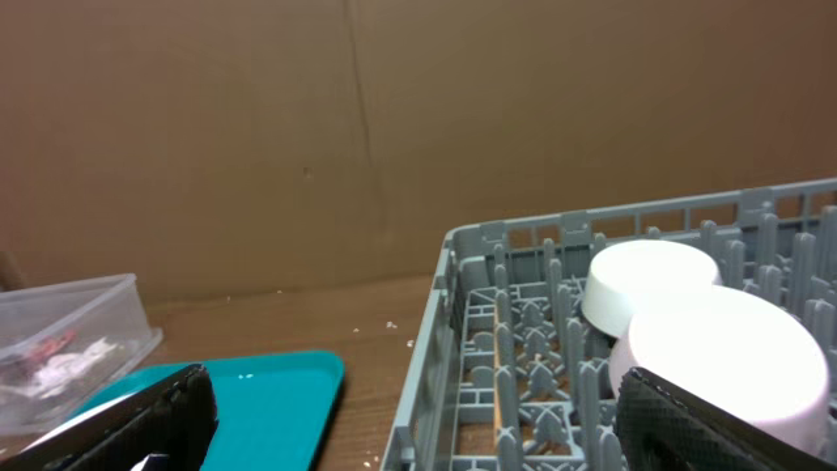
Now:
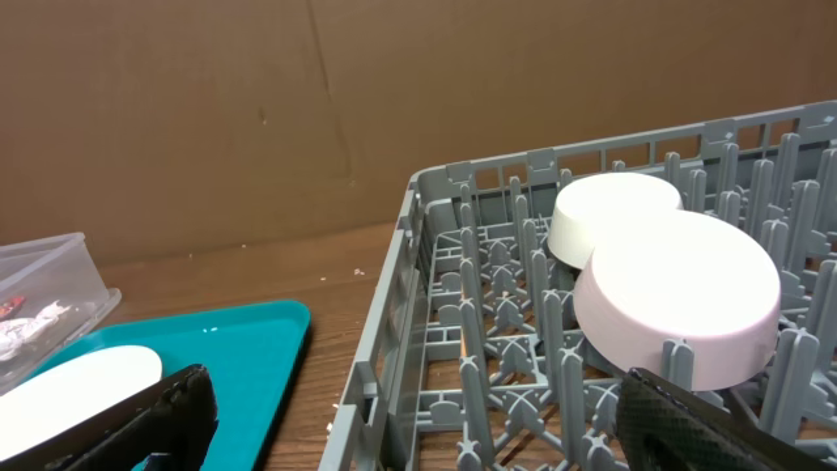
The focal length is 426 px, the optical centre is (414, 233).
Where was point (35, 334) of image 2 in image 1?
[83, 370]
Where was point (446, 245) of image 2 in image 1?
[479, 302]
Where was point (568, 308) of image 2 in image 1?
[603, 376]
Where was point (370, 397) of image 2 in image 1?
[408, 462]
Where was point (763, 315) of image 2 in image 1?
[810, 402]
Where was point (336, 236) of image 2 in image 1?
[369, 286]
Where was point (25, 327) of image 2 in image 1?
[74, 363]
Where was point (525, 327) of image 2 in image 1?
[558, 394]
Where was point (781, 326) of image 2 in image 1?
[832, 411]
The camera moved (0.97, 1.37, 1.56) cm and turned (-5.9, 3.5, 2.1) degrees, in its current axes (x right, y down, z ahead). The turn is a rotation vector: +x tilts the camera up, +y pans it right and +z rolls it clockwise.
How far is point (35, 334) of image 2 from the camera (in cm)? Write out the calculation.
Match in image 1: (83, 370)
Lens distortion: small
Corrected for the turn = (83, 370) rotated by (5.9, -3.5, -2.1) degrees = (55, 341)
Shift in x = 55 - 35 = 20 px
Pixels from centre = 55 - 414 = -359 px
Depth = (focal length × move right - pixels from centre × move ahead) / shift = (426 × 0.97 - (-359) × 1.56) / 20 = (413.22 - (-560.04)) / 20 = 973.26 / 20 = 48.7 cm
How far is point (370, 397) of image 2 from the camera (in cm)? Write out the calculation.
Match in image 1: (408, 462)
Lens distortion: small
Corrected for the turn = (408, 462) rotated by (5.9, -3.5, -2.1) degrees = (390, 409)
Shift in x = 390 - 370 = 20 px
Pixels from centre = 390 - 414 = -24 px
Depth = (focal length × move right - pixels from centre × move ahead) / shift = (426 × 0.97 - (-24) × 1.56) / 20 = (413.22 - (-37.44)) / 20 = 450.66 / 20 = 22.5 cm
